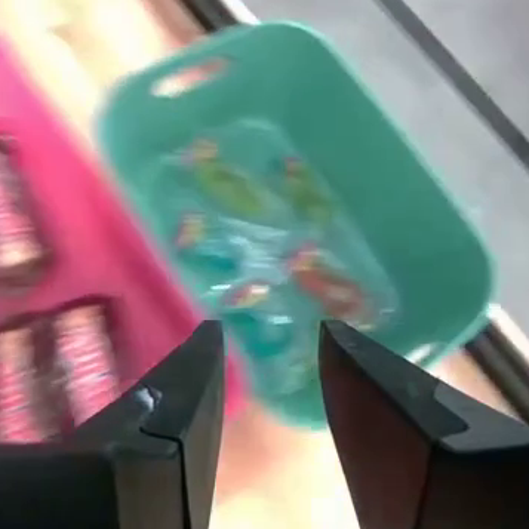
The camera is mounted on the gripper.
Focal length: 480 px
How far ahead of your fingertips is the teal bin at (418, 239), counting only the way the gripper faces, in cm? That'd be 17.3 centimetres.
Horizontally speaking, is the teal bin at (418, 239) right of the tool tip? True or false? true
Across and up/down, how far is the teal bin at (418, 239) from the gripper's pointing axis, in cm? It's 9.5 centimetres to the right and 2.9 centimetres down.
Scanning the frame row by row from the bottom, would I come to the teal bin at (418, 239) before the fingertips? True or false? False.
